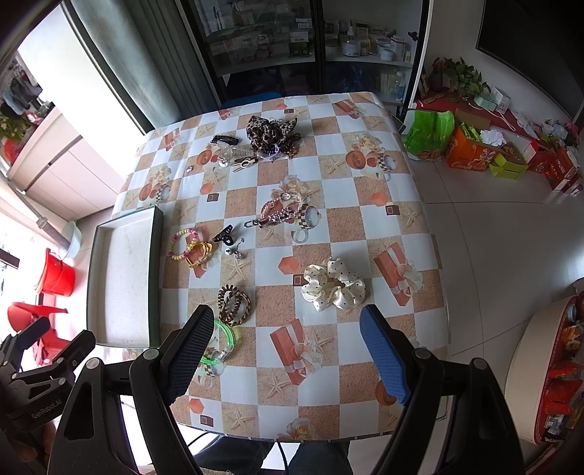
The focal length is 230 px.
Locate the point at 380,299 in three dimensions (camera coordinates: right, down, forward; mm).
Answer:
(151, 79, 330)

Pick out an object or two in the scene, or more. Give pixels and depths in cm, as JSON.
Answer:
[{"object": "cream scrunchie", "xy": [334, 289], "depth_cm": 32.3}]

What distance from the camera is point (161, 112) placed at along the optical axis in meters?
0.54

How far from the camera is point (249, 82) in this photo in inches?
32.51

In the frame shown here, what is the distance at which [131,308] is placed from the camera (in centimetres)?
37.4

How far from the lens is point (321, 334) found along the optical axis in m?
0.33

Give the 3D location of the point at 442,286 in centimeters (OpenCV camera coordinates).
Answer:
(27.0, 6.4, 31.5)

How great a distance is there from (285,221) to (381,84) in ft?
3.30

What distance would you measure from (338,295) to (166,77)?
0.75 m

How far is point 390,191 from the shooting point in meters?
0.38

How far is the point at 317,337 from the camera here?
1.068 ft

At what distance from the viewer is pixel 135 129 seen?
0.58 meters

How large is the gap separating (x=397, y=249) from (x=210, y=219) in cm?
35.3

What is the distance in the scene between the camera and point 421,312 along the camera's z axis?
0.30m

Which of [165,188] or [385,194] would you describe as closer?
[385,194]

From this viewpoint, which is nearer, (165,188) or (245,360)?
(245,360)

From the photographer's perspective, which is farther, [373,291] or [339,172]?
[339,172]

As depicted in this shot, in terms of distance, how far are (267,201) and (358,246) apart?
0.608ft
